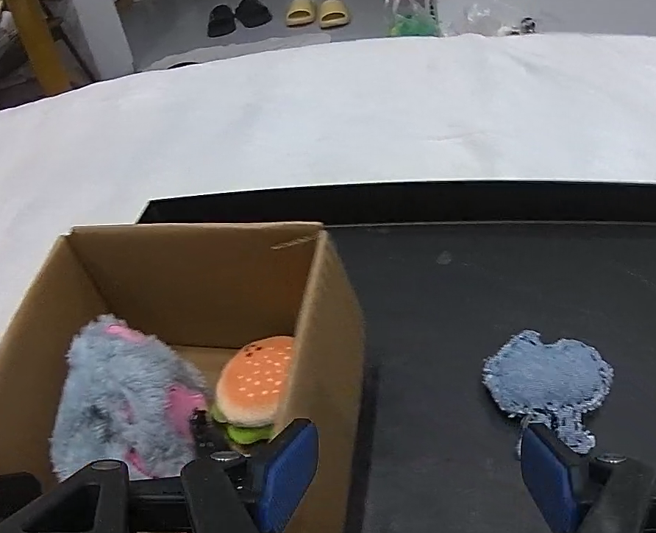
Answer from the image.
<question>Estimate how far the spot at pixel (x=271, y=9) lies from the spot at pixel (x=149, y=166) in the physical scene. [m]</question>
<answer>Somewhere around 1.819 m.</answer>
<question>Tell me the distance between the camera and the spot at pixel (x=333, y=38). [m]</question>
<answer>Roughly 1.725 m.</answer>
<question>Measure the spot at pixel (x=434, y=149) to the spot at pixel (x=333, y=38), straight line. [m]</question>
<answer>The distance is about 1.439 m.</answer>
<question>What's the depth of the spot at pixel (x=271, y=9) in this frame, in m?</question>
<answer>Looks like 2.073 m.</answer>
<question>farther from camera: the spot at pixel (x=160, y=240) than the spot at pixel (x=149, y=166)?</question>
<answer>No.</answer>
